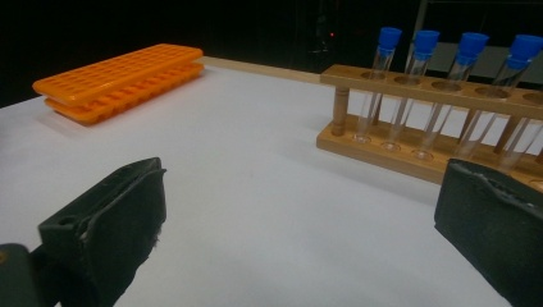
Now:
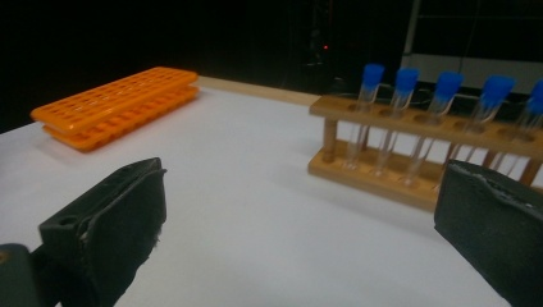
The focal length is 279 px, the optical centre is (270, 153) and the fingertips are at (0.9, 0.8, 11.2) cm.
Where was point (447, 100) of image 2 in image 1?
[469, 63]
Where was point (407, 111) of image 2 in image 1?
[424, 78]
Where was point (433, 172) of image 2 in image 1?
[448, 145]
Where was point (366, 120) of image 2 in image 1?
[380, 88]
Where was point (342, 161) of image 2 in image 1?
[352, 134]
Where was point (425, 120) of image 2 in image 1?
[444, 86]
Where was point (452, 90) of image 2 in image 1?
[475, 52]
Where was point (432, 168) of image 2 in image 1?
[447, 141]
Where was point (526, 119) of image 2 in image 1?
out of view
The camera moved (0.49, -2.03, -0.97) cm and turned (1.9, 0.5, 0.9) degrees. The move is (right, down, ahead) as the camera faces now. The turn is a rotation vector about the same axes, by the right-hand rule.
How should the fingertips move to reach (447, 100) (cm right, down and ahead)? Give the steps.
Same point in image 1: (469, 63)
Lens distortion: small
With the camera's turn undone = (469, 63) rotated by (-1.9, -0.5, -0.9) degrees = (462, 71)
Shift in y = 71 - 100 = -29 px
Pixels from centre = 71 - 153 = -82 px
Depth = (focal length * move down - pixels from centre * move ahead) / shift = (279 * (-2.03) - (-82) * (-0.97)) / (-29) = (-566.37 - 79.54) / (-29) = -645.91 / (-29) = 22.3 cm
Right of the camera ≈ 14.3 cm
Down from the camera ≈ -4.3 cm
From the fingertips = (right, down, depth) - fingertips = (14.3, -4.3, 22.3) - (0.9, 0.8, 11.2) = (13.4, -5.1, 11.1) cm
Is that point where the fingertips would close? no
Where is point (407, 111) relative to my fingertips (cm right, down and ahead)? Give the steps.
Same point in image 1: (424, 78)
Lens distortion: small
With the camera's turn undone = (424, 78) rotated by (-1.9, -0.5, -0.9) degrees = (418, 86)
Shift in y = 86 - 111 = -25 px
Pixels from centre = 86 - 153 = -67 px
Depth = (focal length * move down - pixels from centre * move ahead) / shift = (279 * (-2.03) - (-67) * (-0.97)) / (-25) = (-566.37 - 64.99) / (-25) = -631.36 / (-25) = 25.3 cm
Right of the camera = (x - centre x) * depth / focal length = (407 - 270) * 25.3 / 279 = 12.4 cm
Down from the camera = (y - centre y) * depth / focal length = (111 - 153) * 25.3 / 279 = -3.8 cm
From the fingertips = (right, down, depth) - fingertips = (12.4, -3.8, 25.3) - (0.9, 0.8, 11.2) = (11.5, -4.6, 14.1) cm
Is that point where the fingertips would close? no
